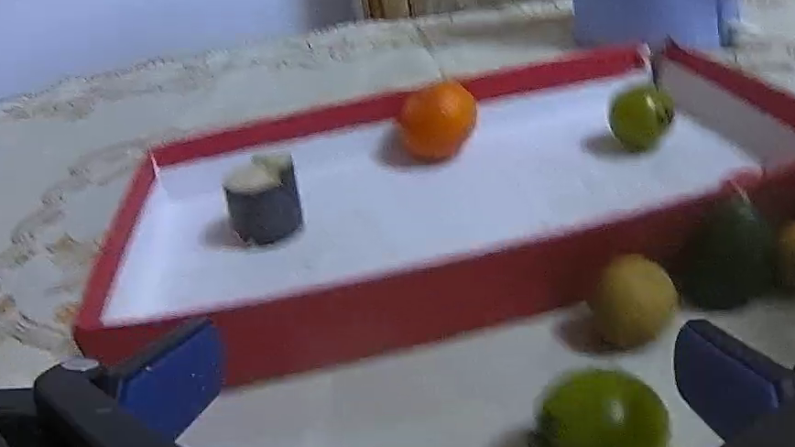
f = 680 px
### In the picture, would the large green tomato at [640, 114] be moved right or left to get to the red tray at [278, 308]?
left

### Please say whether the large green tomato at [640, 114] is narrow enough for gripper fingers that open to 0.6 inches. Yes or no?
No

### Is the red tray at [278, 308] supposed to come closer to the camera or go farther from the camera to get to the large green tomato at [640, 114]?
farther

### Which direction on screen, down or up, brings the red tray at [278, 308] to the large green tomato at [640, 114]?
up

